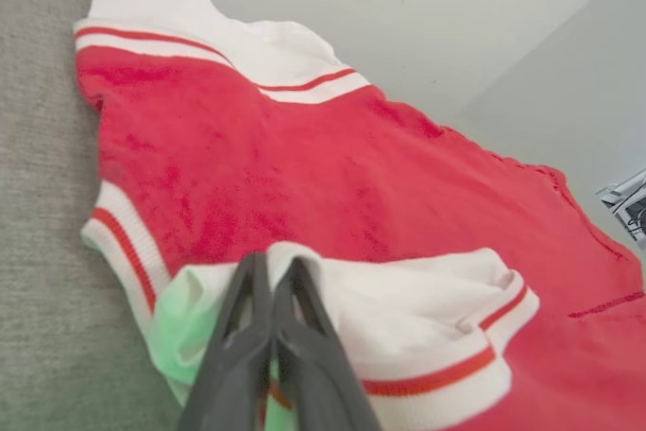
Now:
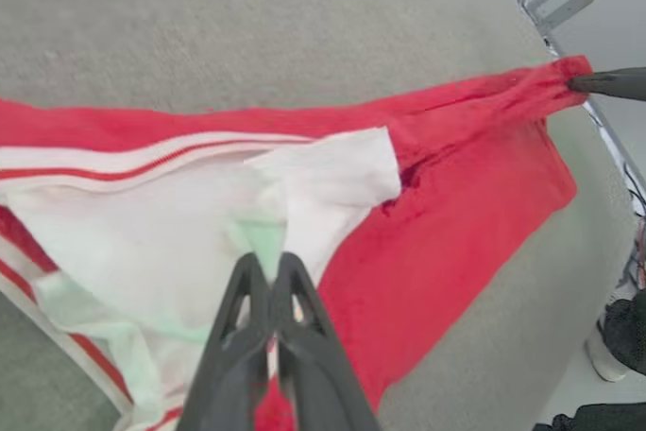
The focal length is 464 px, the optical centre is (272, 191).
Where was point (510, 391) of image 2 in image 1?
out of view
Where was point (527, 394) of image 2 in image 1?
out of view
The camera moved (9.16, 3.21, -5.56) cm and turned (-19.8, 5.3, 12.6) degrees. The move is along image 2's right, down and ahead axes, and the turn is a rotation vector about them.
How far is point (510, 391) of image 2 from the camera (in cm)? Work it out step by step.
Same point in image 1: out of view, so can't triangulate
Depth by eye: about 30.5 cm
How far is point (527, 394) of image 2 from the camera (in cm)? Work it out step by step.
Same point in image 1: out of view, so can't triangulate
Depth by eye: about 31.5 cm
